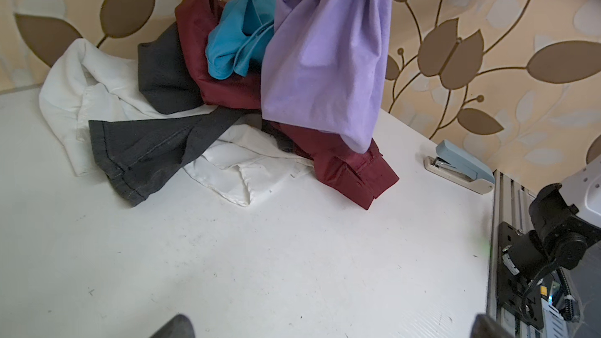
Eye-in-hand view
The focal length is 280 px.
The stapler measures 64 mm across.
At its longest, the stapler measures roughly 141 mm.
From the viewpoint of this photo, the cloth near (324, 63) is 330 mm away.
